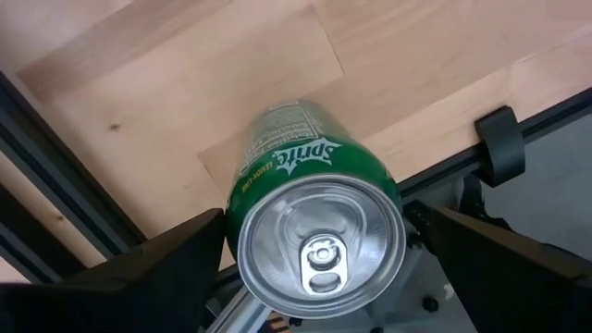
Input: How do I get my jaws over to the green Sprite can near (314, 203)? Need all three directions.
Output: Left 5 mm; up 14 mm; back 14 mm.
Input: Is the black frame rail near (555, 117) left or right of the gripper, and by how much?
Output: Right 179 mm.
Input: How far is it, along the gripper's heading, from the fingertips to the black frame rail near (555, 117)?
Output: 122 mm.
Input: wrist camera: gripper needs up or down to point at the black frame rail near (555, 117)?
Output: Up.
